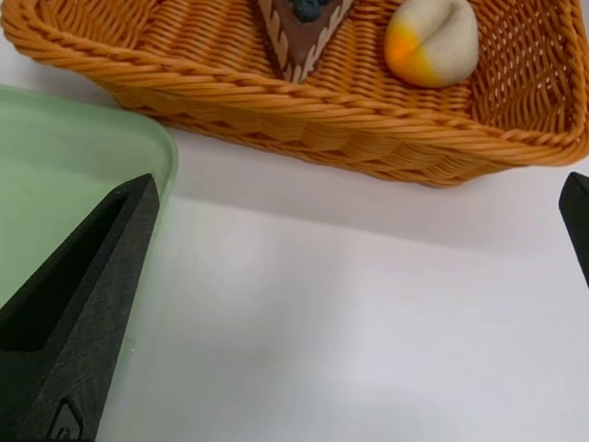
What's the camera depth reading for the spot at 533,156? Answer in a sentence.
The spot at 533,156 is at a depth of 0.247 m.

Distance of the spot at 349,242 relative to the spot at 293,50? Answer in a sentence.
Measured point to point, the spot at 293,50 and the spot at 349,242 are 0.117 m apart.

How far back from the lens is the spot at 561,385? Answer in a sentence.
Along the camera's viewing axis, the spot at 561,385 is 0.284 m out.

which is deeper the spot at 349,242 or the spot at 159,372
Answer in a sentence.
Of the spot at 349,242 and the spot at 159,372, the one farther from the camera is the spot at 349,242.

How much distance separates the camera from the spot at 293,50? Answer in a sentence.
The range from the camera to the spot at 293,50 is 0.307 m.

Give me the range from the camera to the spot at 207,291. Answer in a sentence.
The distance between the lens and the spot at 207,291 is 0.282 m.

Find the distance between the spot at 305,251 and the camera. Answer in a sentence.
From the viewpoint of this photo, the spot at 305,251 is 0.302 m away.

